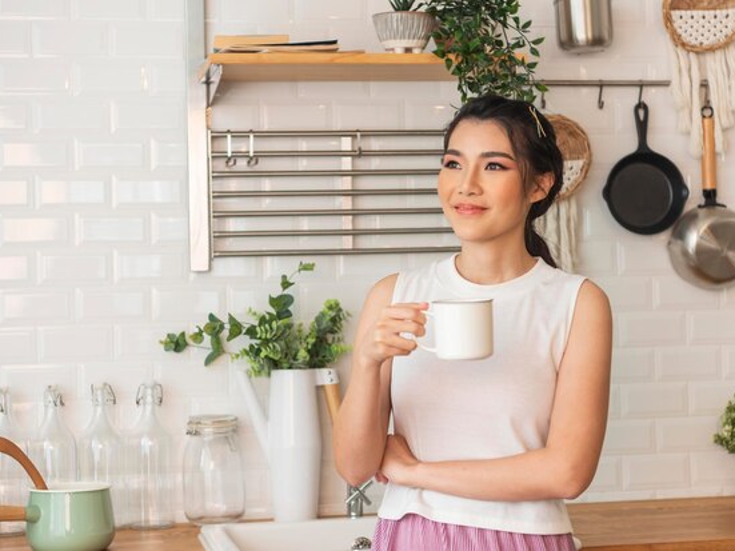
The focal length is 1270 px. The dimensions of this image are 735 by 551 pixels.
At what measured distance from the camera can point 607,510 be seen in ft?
9.78

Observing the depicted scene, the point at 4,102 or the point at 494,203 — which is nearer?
the point at 494,203

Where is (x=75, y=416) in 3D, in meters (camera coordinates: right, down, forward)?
(-0.67, 0.32, 2.92)

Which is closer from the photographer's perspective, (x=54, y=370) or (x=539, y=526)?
(x=539, y=526)

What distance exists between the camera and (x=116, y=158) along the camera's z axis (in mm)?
2947

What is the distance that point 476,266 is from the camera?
6.71 feet

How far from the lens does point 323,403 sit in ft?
9.77

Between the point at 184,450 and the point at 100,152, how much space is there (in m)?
0.71

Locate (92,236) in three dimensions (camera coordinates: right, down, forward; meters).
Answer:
(-0.63, -0.09, 2.94)

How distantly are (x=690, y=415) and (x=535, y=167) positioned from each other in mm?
1348

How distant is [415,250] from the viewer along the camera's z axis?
3032mm

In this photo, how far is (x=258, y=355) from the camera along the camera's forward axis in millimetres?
2920

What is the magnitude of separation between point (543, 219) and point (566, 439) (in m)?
1.21

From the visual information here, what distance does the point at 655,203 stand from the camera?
313 cm

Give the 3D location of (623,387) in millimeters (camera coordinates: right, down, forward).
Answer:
(634, 277, 3129)

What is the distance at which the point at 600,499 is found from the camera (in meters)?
3.10

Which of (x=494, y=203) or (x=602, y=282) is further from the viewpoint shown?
(x=602, y=282)

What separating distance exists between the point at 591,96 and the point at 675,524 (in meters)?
1.06

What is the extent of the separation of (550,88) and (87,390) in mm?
1319

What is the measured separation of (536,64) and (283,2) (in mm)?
616

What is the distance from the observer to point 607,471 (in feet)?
10.2
